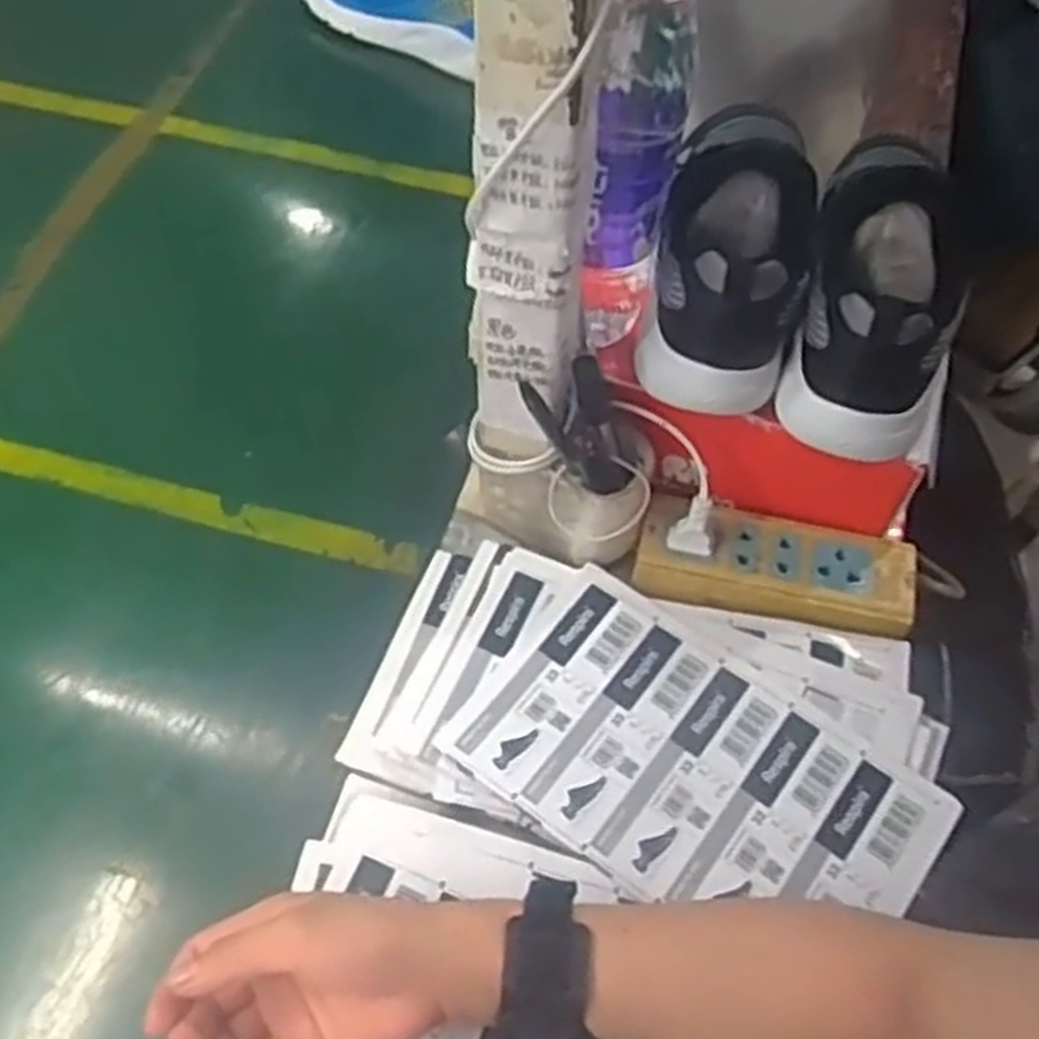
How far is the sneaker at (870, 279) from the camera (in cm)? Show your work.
Edges: (918, 144), (845, 460)
Real size parallel to the image plane: about 16.3 cm
Apparent size = sqrt((918 - 845)^2 + (460 - 144)^2) = 324 px
Focal length: about 1040 px
Depth = focal length * real size / apparent size = 1040 * 16.3 / 324 = 52.3 cm
